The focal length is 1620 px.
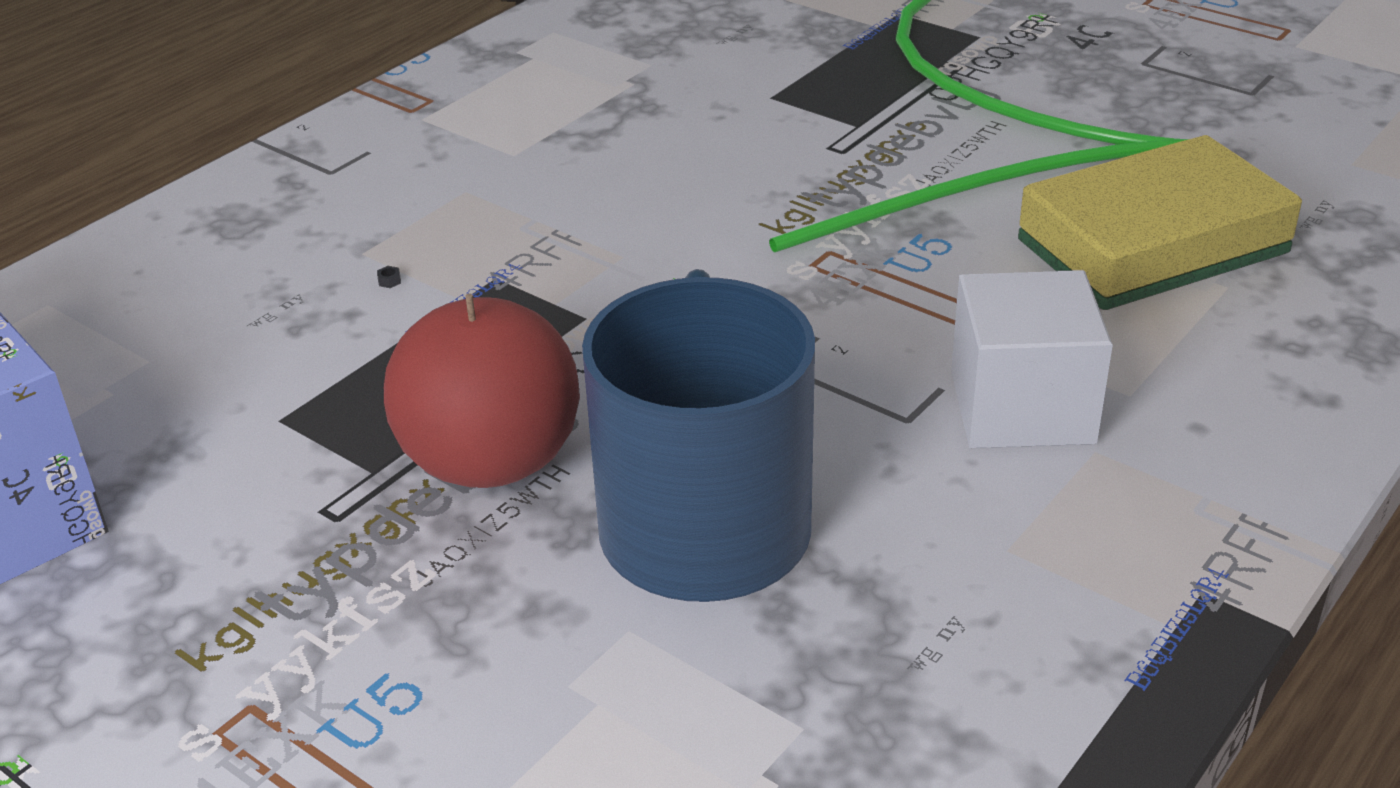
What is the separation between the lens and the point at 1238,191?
698 mm

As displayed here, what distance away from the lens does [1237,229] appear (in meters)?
0.685

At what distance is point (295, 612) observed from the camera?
0.552 m

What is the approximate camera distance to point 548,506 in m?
0.592

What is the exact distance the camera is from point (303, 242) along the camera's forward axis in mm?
739

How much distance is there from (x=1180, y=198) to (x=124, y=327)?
45.4cm

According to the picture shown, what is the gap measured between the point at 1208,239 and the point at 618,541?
0.973ft

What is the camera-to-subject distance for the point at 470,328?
1.867 feet

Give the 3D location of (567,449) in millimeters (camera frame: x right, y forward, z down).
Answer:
(-50, 617, 21)

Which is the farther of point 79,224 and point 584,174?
point 79,224

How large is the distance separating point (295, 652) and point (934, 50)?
50.6 cm

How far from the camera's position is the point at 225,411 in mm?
642

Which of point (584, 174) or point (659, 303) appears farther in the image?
point (584, 174)

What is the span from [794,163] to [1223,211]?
204 millimetres

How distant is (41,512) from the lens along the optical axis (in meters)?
0.564

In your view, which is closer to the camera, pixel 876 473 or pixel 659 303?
pixel 659 303

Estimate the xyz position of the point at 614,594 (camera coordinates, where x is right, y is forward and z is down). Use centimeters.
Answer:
(-2.9, 55.5, 6.9)
